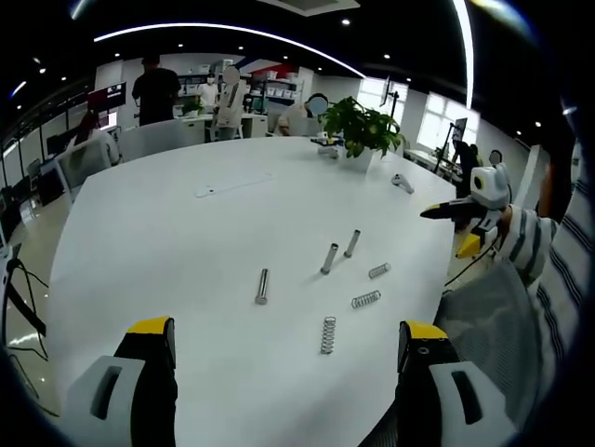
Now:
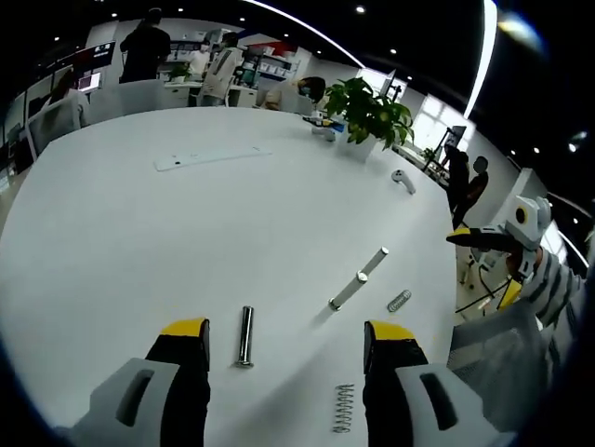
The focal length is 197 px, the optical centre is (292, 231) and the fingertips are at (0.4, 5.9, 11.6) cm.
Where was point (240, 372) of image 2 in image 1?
[259, 306]
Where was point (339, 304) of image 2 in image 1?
[328, 270]
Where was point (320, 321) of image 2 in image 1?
[314, 280]
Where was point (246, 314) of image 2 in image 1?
[265, 273]
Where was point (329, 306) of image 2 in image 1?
[320, 272]
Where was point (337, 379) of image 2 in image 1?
[324, 316]
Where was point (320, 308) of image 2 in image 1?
[314, 272]
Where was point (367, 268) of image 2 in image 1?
[350, 247]
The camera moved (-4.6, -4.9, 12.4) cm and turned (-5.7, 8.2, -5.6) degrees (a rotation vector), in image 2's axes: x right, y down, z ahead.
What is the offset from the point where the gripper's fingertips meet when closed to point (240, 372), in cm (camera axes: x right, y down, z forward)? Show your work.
Match in image 1: (259, 306)
Lens distortion: too large to triangulate
Depth by eye ≈ 13.3 cm
Right of the camera ≈ -4.5 cm
Down from the camera ≈ 12.1 cm
Offset = (right, down, depth) - fingertips = (-4.5, 12.1, 13.3) - (0.4, 5.9, 11.6) = (-4.9, 6.2, 1.7) cm
If I closed now, would that point be between the fingertips? no
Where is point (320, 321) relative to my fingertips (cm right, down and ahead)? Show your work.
Match in image 1: (314, 280)
Lens distortion: too large to triangulate
Depth by eye ≈ 19.4 cm
Right of the camera ≈ 3.0 cm
Down from the camera ≈ 9.6 cm
Offset = (right, down, depth) - fingertips = (3.0, 9.6, 19.4) - (0.4, 5.9, 11.6) = (2.6, 3.7, 7.8) cm
If I closed now, would that point be between the fingertips? no
